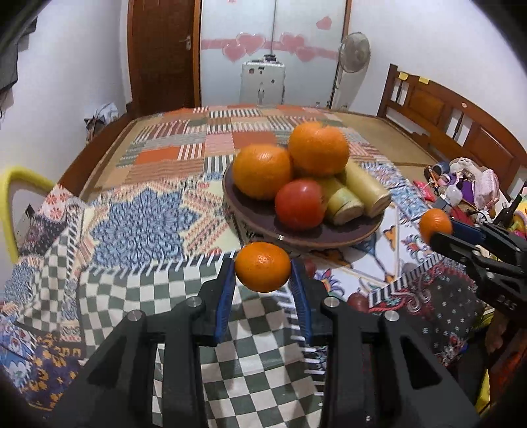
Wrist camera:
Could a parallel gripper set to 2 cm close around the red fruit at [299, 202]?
nope
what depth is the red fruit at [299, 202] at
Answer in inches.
Its depth is about 6.6 in.
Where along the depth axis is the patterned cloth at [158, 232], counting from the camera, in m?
Around 0.196 m.
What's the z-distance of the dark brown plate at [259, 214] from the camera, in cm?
Estimated at 20.1 cm.
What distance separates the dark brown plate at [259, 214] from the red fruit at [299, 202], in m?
About 0.049 m.
